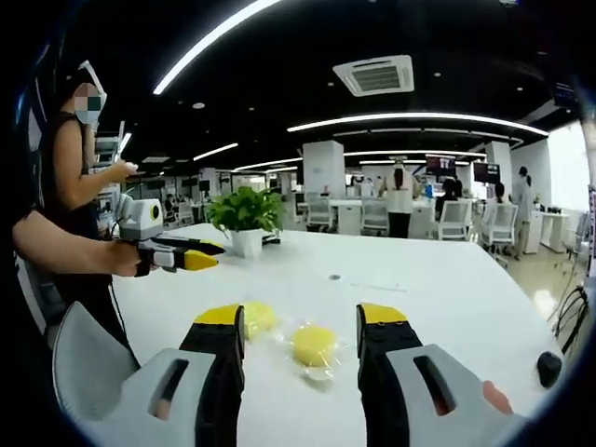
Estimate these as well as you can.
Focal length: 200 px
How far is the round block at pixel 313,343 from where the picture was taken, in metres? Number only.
0.291

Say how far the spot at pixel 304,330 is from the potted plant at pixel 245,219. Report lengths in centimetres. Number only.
58.4

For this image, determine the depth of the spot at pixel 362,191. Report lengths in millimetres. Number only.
5546

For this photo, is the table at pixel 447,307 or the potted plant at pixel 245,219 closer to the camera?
table

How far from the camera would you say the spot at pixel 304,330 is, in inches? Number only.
13.0

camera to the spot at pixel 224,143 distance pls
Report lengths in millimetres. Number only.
5111

